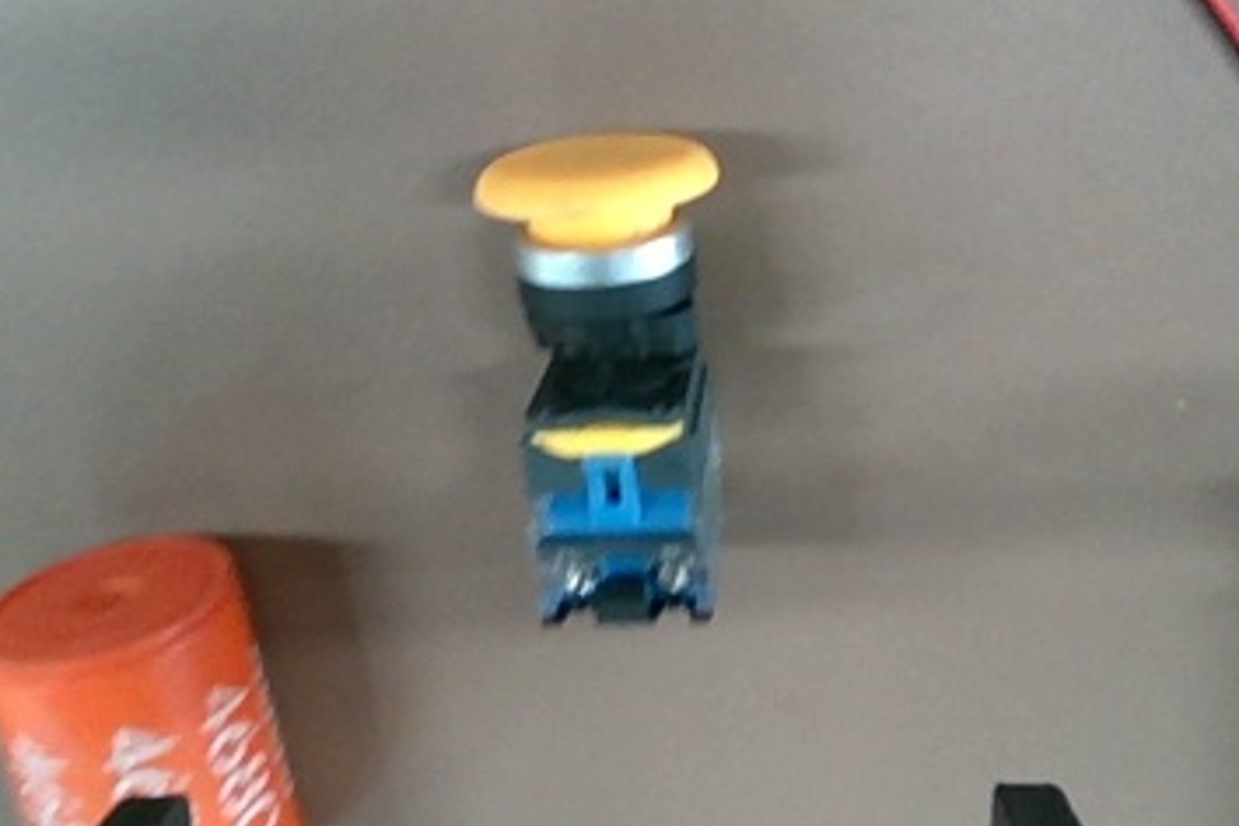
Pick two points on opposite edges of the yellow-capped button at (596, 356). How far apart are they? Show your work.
Actual span ≈ 8.1 cm
Endpoints: (596, 134), (596, 617)
Apparent span = 617 - 134 = 483 px
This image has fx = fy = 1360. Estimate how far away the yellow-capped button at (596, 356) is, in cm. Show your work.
Distance from the camera = focal length × actual span / apparent span = 1360 × 8.1 / 483 = 22.8 cm
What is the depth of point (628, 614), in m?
0.23
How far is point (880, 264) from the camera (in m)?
0.24
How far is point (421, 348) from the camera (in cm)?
25.1
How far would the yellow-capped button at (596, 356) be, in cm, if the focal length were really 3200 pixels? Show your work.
Distance from the camera = focal length × actual span / apparent span = 3200 × 8.1 / 483 = 53.7 cm
